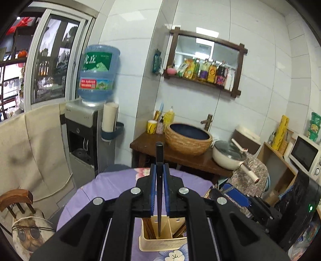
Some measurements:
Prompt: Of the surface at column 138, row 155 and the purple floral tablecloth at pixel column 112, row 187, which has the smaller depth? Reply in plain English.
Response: The purple floral tablecloth at pixel column 112, row 187, by the look of it.

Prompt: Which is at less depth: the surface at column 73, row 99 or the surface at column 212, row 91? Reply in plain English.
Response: I'd say the surface at column 73, row 99.

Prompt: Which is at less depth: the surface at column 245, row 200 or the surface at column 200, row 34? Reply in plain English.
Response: Should be the surface at column 245, row 200.

